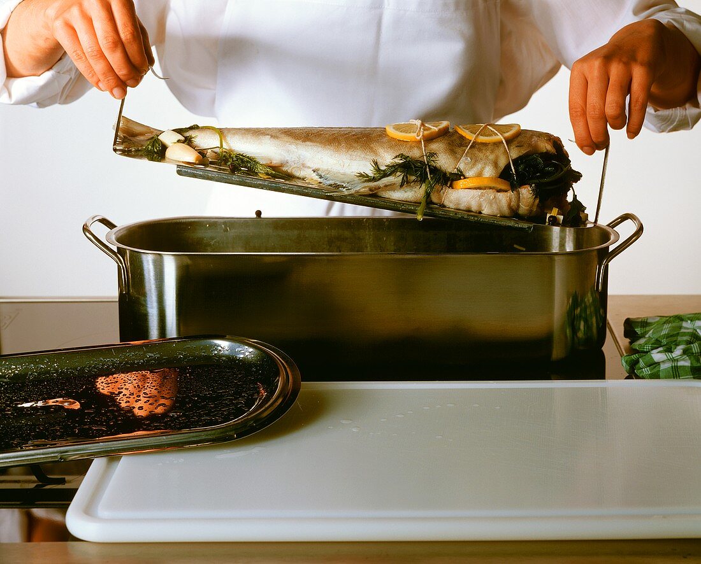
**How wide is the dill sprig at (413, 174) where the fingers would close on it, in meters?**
0.057 meters or so.

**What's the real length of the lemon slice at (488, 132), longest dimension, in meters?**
Around 0.063 meters, longest side.

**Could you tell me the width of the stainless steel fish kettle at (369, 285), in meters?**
It's about 0.132 meters across.

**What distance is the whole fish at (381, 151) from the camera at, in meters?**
The depth is 1.109 meters.

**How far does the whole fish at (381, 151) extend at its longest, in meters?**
0.445 meters, roughly.

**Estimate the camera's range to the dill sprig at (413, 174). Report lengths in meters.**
About 1.100 meters from the camera.

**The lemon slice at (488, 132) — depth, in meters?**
1.117 meters or so.

